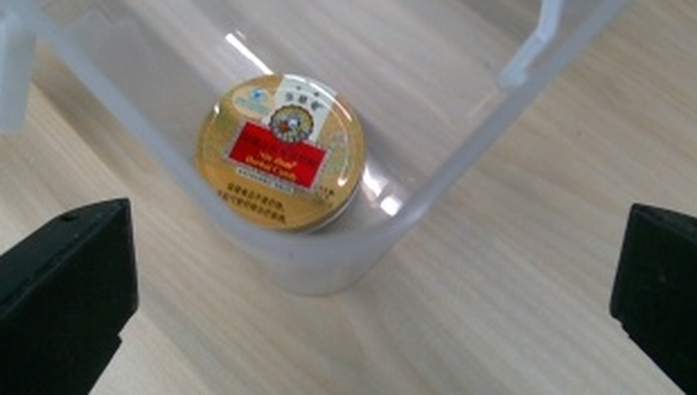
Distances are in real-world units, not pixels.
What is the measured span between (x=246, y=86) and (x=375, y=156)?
6.7 centimetres

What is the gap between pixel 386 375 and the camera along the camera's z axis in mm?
200

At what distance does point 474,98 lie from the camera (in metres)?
0.244

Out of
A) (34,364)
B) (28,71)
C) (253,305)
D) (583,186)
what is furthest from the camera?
(583,186)

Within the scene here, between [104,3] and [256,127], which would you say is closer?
[256,127]

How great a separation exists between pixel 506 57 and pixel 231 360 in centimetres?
19.6

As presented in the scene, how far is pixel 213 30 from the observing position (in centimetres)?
24.6

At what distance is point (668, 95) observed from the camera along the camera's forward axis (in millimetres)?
252

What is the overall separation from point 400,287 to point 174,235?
0.100m

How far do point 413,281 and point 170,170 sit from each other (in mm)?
119

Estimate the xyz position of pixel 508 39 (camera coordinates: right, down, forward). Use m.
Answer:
(0.083, -0.082, 0.256)

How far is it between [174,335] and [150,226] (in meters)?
0.048

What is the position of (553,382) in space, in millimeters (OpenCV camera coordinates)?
(82, 74, 204)

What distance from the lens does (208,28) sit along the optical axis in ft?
0.807

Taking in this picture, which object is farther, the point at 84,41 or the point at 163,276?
the point at 84,41

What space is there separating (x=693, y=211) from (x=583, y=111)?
66mm

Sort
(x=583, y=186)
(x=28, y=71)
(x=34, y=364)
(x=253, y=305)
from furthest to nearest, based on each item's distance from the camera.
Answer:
(x=583, y=186) > (x=253, y=305) > (x=28, y=71) > (x=34, y=364)

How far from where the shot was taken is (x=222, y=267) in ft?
0.685

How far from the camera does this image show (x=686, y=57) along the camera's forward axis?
0.261m

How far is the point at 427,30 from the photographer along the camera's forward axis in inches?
10.01

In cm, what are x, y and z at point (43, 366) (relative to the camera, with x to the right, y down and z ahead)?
(-4.0, 2.2, 6.3)

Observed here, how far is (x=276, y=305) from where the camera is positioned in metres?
0.205

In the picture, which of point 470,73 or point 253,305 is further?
point 470,73
